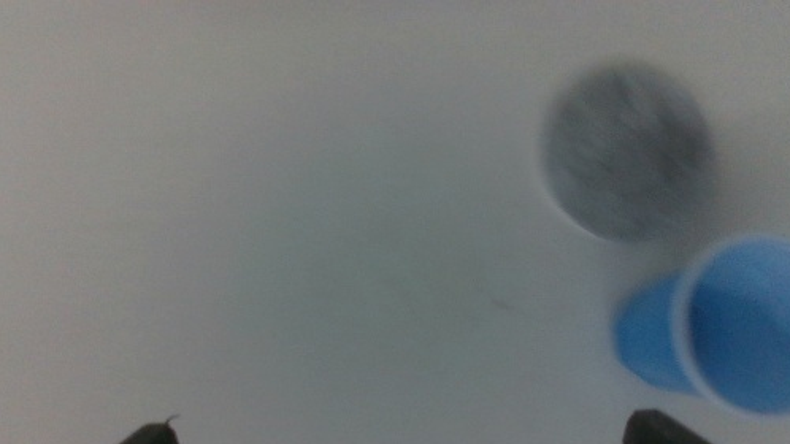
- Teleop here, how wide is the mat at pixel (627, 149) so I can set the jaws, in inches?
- roughly 3.3 inches
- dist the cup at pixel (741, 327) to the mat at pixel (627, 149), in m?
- approx 0.095 metres
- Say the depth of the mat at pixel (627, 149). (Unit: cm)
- It's 33.6 centimetres away.
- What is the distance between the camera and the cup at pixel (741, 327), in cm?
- It's about 30.2 centimetres away.
